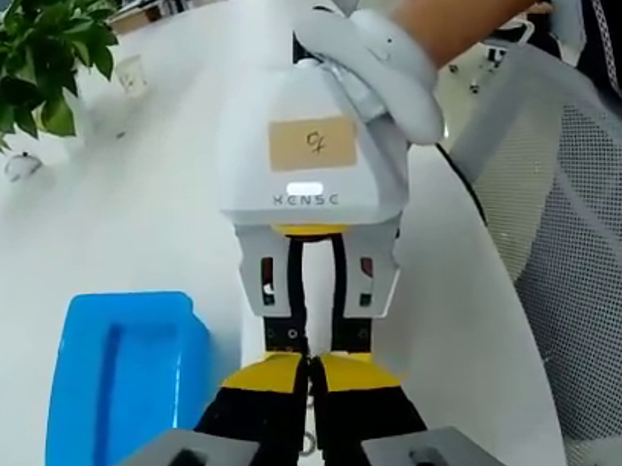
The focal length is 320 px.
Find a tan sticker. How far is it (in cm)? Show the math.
Position in the image: (299, 143)
Edge pixels: (268, 147), (355, 140)
Apparent size = √((355 − 268)² + (147 − 140)²) = 87 px
True size ≈ 2.5 cm
Depth = focal length × true size ÷ apparent size = 320 × 2.5 ÷ 87 = 9.2 cm
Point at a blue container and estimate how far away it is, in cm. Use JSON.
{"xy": [130, 379], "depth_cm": 21.2}
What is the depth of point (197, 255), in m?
0.296
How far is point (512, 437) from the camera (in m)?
0.151
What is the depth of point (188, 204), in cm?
34.5
